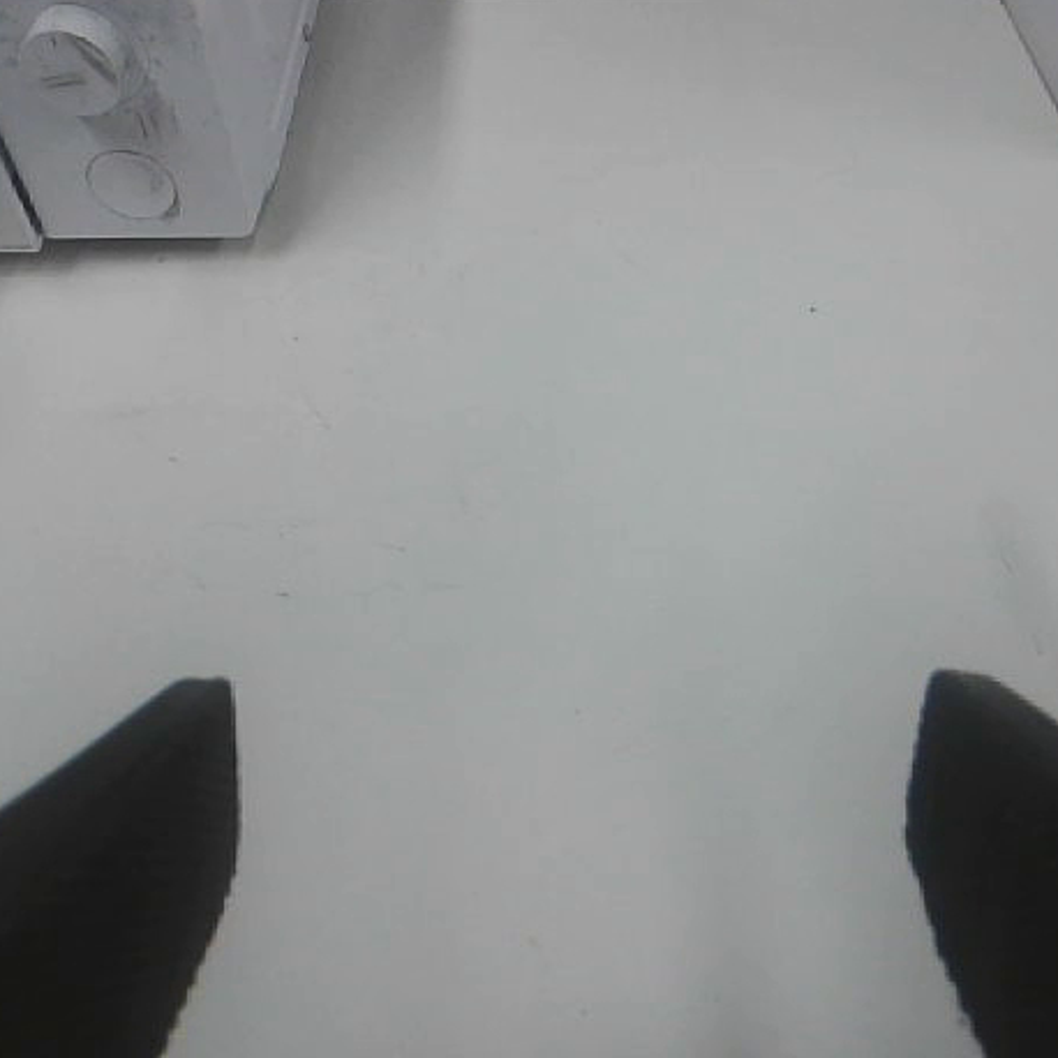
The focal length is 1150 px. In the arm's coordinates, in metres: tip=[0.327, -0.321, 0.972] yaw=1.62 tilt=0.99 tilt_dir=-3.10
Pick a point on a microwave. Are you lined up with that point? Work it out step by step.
Microwave: pixel (183, 88)
Spot straight below the gripper: below the picture
Error right in the picture ≈ -0.143 m
Error up in the picture ≈ 0.340 m
Picture right, in the arm's axes = (cos(yaw), sin(yaw)) = (cos(1.62), sin(1.62)) = (-0.049, 0.999)
Picture up, in the arm's axes = (-sin(yaw), cos(yaw)) = (-0.999, -0.049)
Move = error right × picture right + error up × picture up = -0.143 × (-0.049, 0.999) + 0.340 × (-0.999, -0.049) = (-0.333, -0.160) m
Target = tip + move = (0.327, -0.321) + (-0.333, -0.160) = (-0.006, -0.481) m
Distance to move = √((-0.333)² + (-0.160)²) = 0.369 m
Lined up (within 0.02 m)? 0.369 ≥ 0.02, so no
